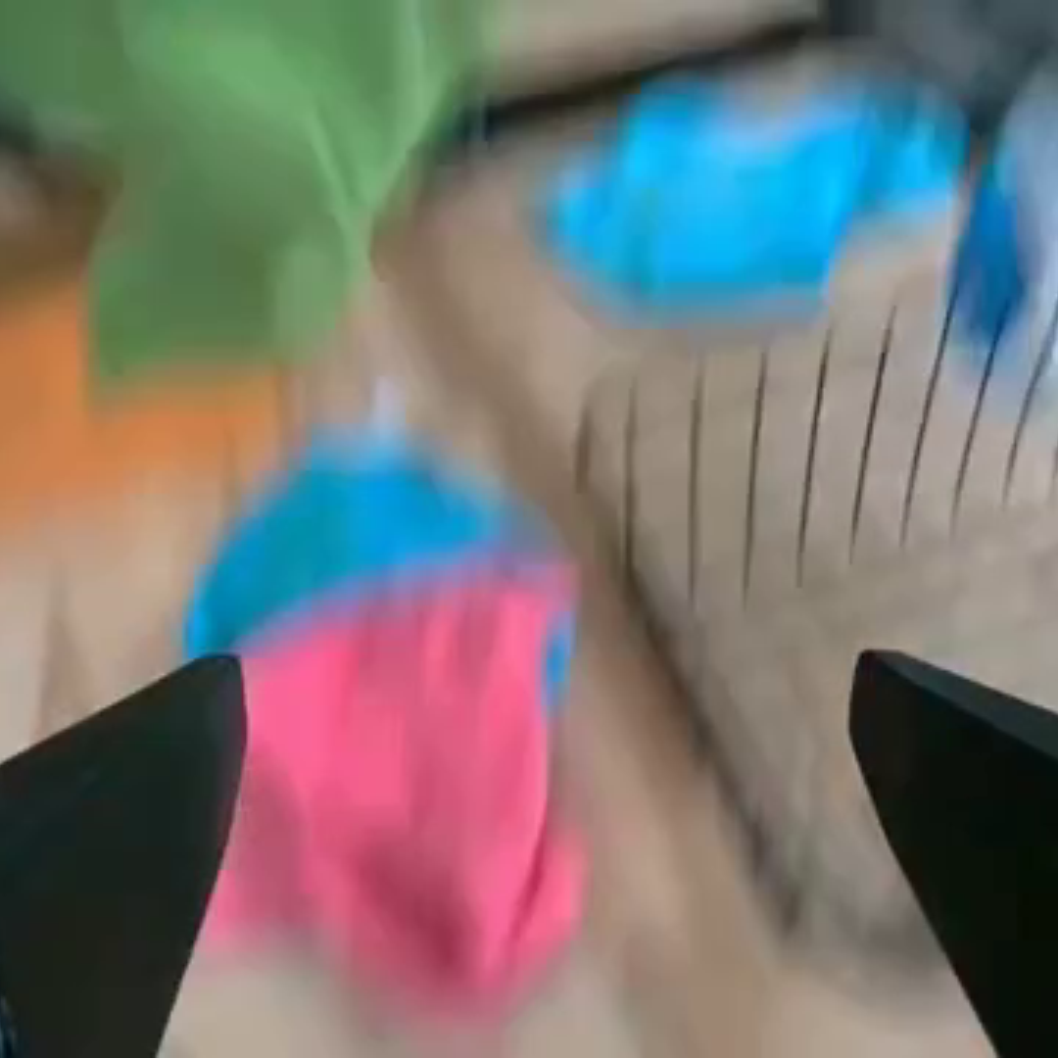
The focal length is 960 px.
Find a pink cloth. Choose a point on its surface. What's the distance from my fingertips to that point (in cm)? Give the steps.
Where the fingertips would meet: pixel (565, 694), depth ≈ 10.9 cm
Pink cloth: pixel (404, 853), depth ≈ 37.4 cm
Ahead = object depth - fingertip depth = 37.4 - 10.9 = 26.5 cm
Right of the fingertips ≈ -3.7 cm
Down from the fingertips ≈ 10.8 cm
Total distance = √(ahead² + right² + down²) = √(26.5² + (-3.7)² + 10.8²) = 28.9 cm
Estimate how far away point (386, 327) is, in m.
0.590
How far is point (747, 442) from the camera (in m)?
0.513
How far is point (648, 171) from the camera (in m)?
0.632
